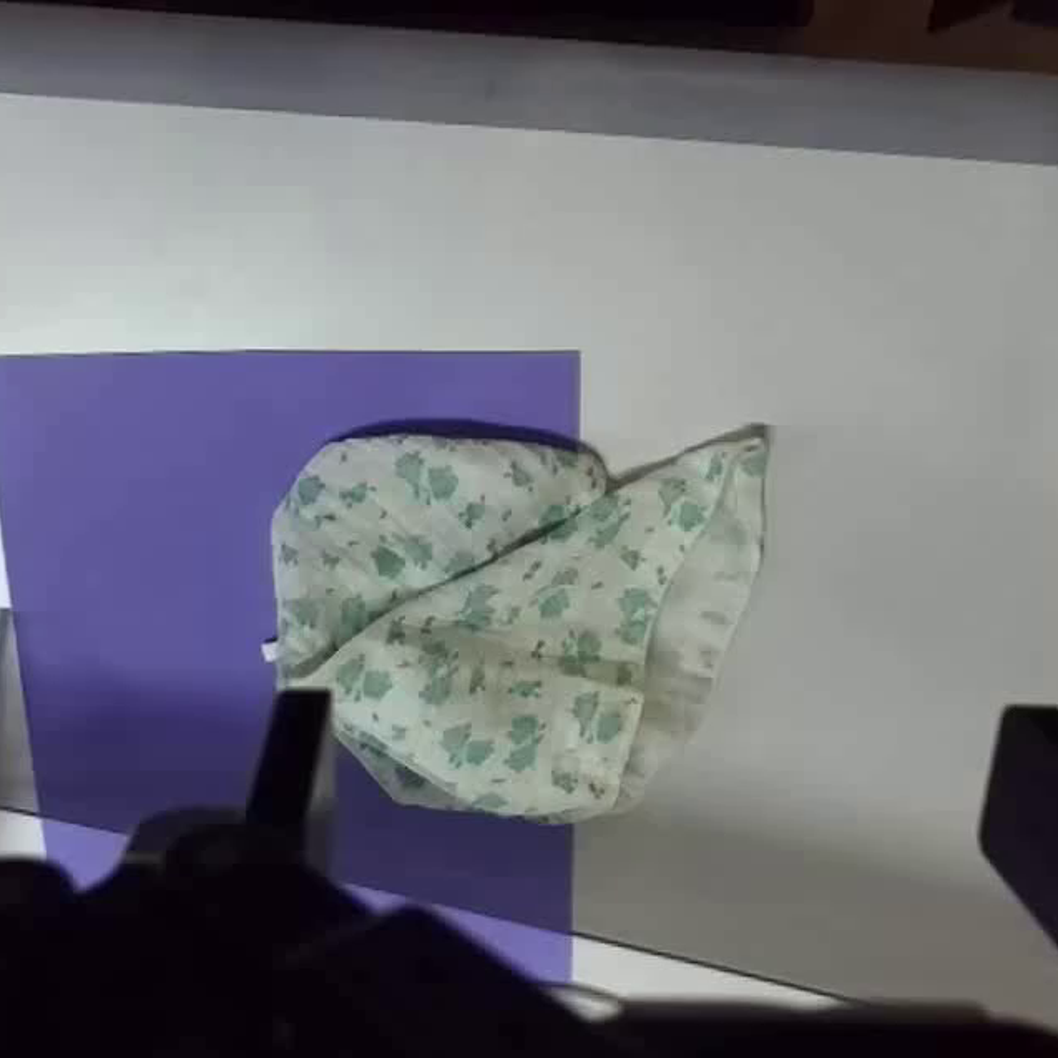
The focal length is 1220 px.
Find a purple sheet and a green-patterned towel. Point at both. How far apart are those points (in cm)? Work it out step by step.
Purple sheet: at (155, 445), depth ≈ 53.4 cm
Green-patterned towel: at (509, 587), depth ≈ 51.3 cm
Gap across the image ≈ 16.6 cm
Depth gap = 53.4 − 51.3 = 2.1 cm
Straight-line distance = √(gap across the image² + depth gap²) = √(16.6² + 2.1²) = 16.7 cm
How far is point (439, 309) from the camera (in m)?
0.511
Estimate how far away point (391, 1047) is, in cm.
8.5
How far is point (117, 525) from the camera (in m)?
0.546
